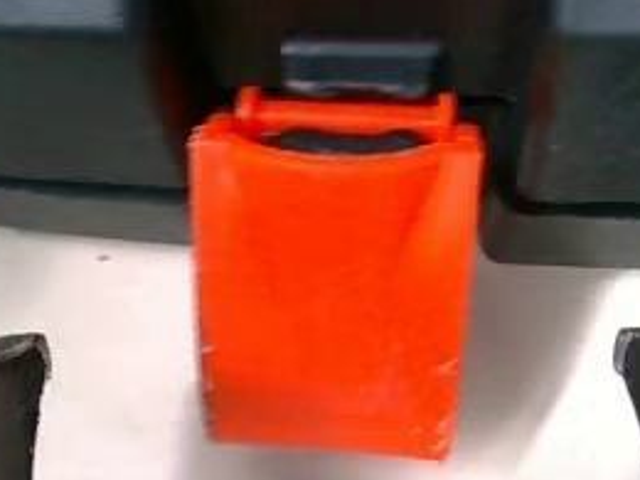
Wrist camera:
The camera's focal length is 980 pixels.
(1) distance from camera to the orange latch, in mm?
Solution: 92 millimeters
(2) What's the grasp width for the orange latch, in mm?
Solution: 27 millimeters
